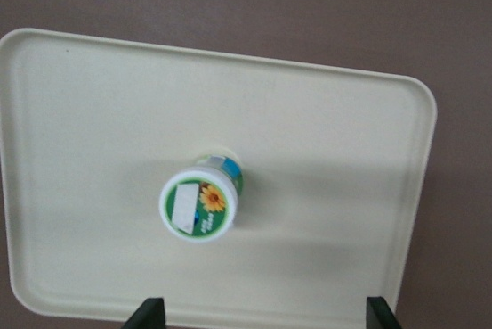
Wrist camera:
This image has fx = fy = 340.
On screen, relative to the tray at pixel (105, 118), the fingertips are lower.
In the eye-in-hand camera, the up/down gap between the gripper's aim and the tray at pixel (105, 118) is 9.0 centimetres up.
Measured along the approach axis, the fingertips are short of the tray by 16.4 centimetres.
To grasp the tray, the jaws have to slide left.
